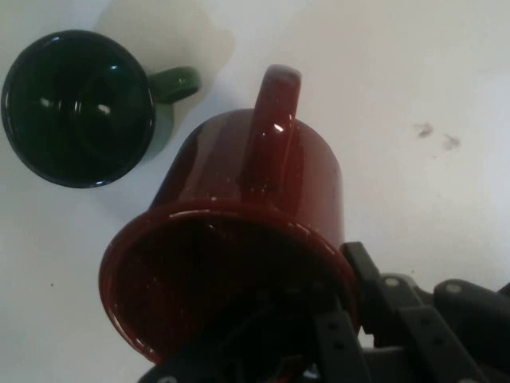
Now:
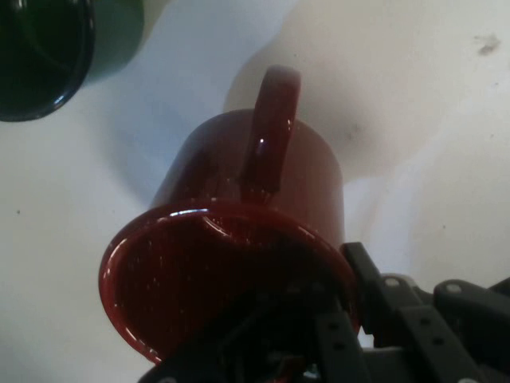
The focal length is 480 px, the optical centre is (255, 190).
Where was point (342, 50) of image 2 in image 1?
[321, 137]
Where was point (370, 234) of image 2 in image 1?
hidden
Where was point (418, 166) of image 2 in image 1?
[386, 221]
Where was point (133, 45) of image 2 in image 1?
[165, 140]
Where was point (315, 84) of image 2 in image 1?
hidden
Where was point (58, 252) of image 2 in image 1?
[87, 319]
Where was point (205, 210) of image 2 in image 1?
moved
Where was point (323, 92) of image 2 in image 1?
hidden
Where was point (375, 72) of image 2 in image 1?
[347, 152]
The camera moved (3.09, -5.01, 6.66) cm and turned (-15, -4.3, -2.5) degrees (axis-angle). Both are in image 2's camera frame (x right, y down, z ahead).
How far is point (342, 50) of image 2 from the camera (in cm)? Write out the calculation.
In image 1: (321, 137)
Lens distortion: small
Corrected for the turn = (321, 137) rotated by (15, 4.3, 2.5) degrees = (369, 5)
Disparity in y = 5 − 50 = -45 px
Pixels from centre = 5 − 190 = -185 px
Depth = (focal length × move down − pixels from centre × move ahead) / disparity = (480 × (-5.01) − (-185) × 6.66) / (-45) = (-2404.8 − (-1232.1)) / (-45) = -1172.7 / (-45) = 26.1 cm
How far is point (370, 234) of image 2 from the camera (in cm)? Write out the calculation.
In image 1: hidden, so can't triangulate
Depth ≈ 29.4 cm
